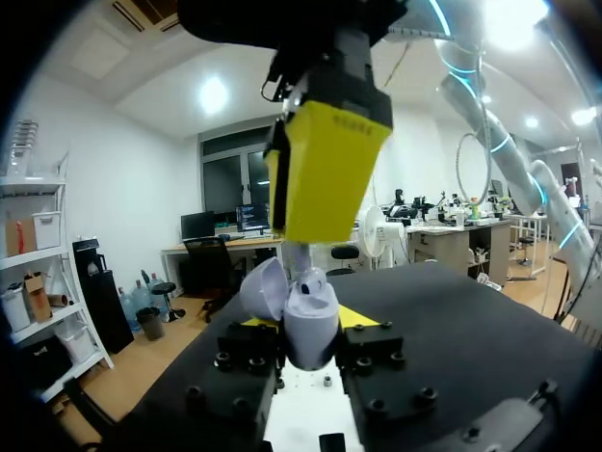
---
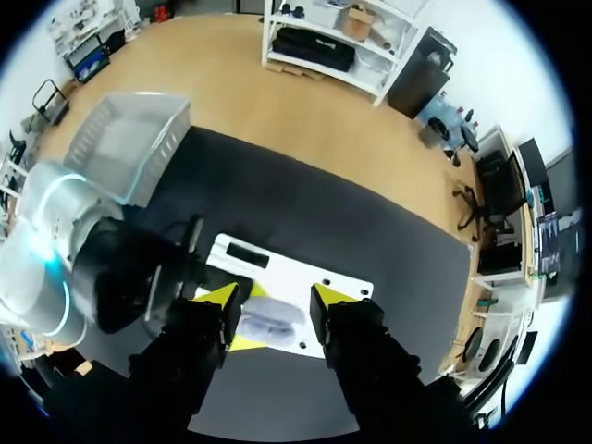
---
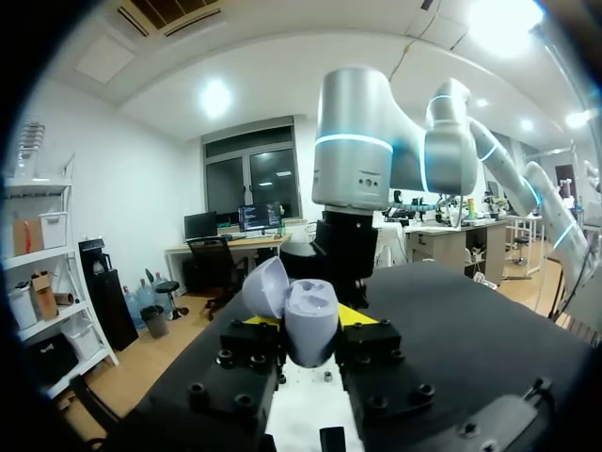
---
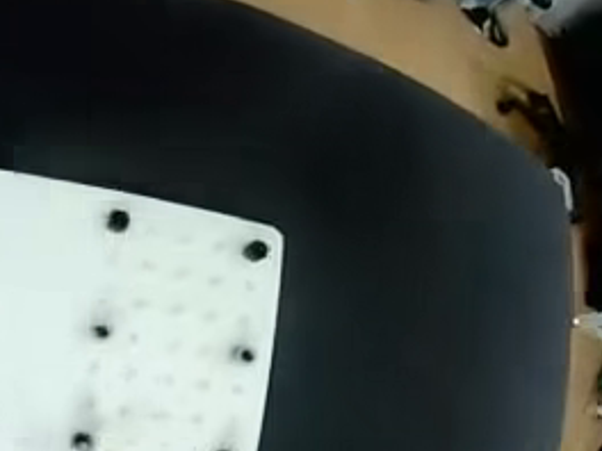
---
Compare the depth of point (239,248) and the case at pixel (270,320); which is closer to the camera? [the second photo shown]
The case at pixel (270,320)
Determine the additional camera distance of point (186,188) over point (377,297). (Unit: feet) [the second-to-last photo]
Around 7.2 ft
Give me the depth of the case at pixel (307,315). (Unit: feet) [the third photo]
Around 0.3 ft
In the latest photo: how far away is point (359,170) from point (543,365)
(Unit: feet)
Around 0.9 ft
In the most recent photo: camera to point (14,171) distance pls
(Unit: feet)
Around 0.8 ft
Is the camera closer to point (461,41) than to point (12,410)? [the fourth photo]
No
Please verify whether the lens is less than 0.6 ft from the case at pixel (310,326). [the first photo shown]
Yes
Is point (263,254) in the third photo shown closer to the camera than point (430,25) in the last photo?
No
